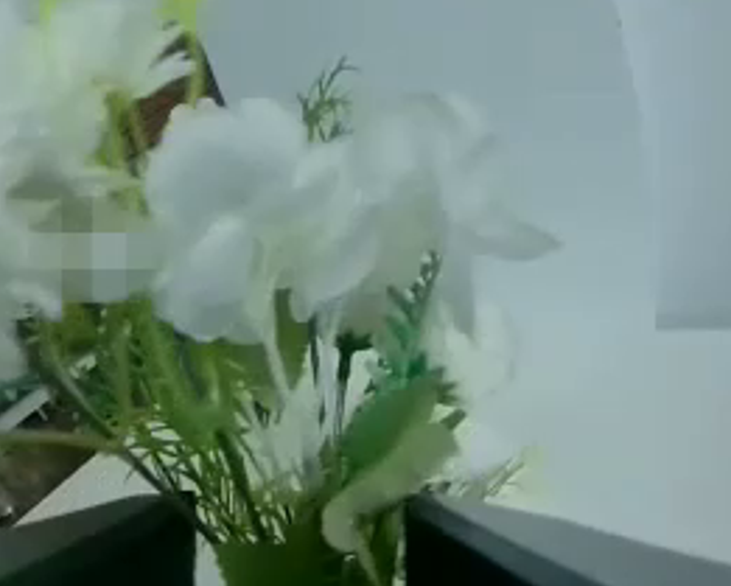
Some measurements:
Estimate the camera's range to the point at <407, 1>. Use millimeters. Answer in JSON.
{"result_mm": 348}
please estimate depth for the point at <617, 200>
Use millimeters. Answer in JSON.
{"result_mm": 364}
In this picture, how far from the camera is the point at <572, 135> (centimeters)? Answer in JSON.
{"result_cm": 35}
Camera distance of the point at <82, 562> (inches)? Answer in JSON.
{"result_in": 2}
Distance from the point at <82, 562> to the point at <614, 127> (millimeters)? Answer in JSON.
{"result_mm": 428}
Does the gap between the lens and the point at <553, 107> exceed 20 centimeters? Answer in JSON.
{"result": true}
